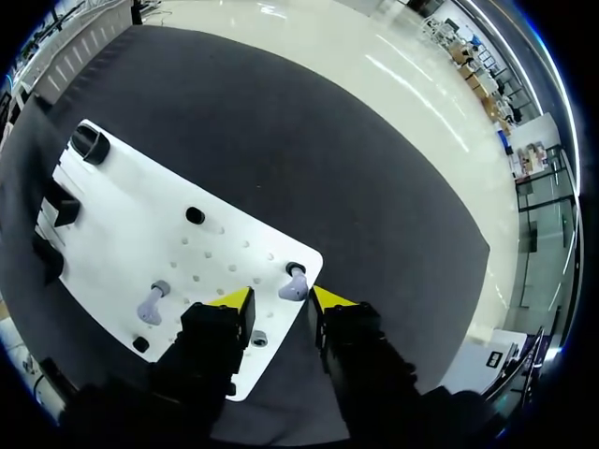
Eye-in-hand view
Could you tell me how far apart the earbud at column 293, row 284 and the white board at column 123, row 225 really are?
13.8 cm
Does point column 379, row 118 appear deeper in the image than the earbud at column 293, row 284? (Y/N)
Y
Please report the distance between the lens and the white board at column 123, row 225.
11.6 cm
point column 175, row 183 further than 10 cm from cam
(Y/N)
Y
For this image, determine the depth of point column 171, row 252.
12.5 cm
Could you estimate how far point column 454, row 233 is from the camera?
21.0 cm
